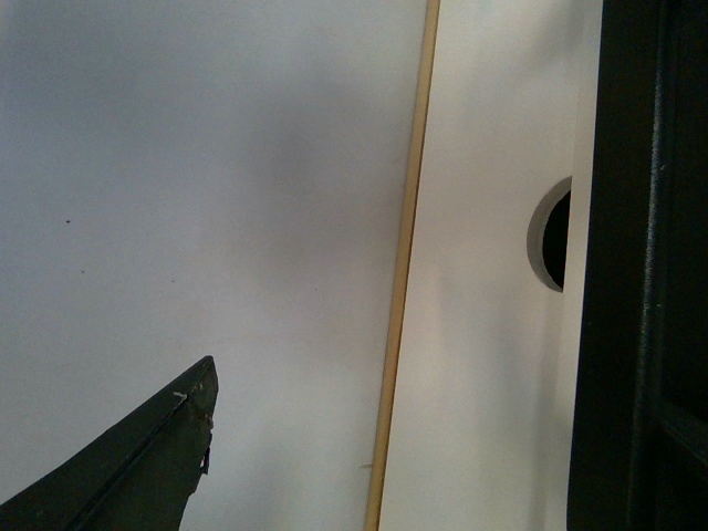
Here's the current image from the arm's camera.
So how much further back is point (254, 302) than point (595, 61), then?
0.117 m.
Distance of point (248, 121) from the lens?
0.211 m.
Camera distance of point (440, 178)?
0.218 m.
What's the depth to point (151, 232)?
0.191 m.
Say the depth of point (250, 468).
0.206 m.
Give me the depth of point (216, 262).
0.203 m.
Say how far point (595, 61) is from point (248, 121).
0.159 m.
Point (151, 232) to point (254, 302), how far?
0.055 m.
